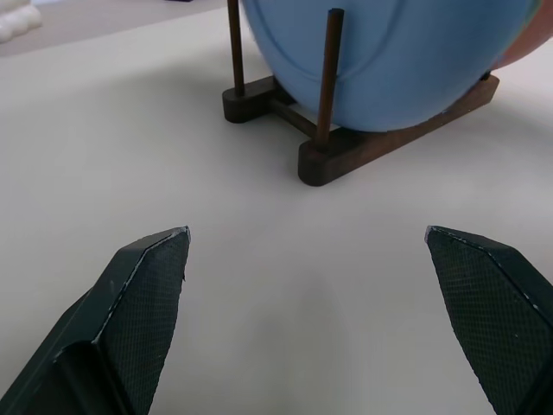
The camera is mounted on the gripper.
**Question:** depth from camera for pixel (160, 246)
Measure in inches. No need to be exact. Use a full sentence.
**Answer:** Pixel (160, 246) has a depth from the camera of 3 inches.

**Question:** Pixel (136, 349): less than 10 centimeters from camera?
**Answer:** Yes.

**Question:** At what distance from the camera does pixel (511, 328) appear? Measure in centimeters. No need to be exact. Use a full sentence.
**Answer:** The depth of pixel (511, 328) is 7 centimeters.

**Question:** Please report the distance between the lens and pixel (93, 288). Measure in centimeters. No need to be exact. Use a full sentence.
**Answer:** In this image, the depth of pixel (93, 288) is roughly 7 centimeters.

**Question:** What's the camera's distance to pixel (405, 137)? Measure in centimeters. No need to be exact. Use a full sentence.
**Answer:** Looking through the camera, pixel (405, 137) is about 24 centimeters away.

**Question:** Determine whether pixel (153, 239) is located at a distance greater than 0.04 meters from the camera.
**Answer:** Yes.

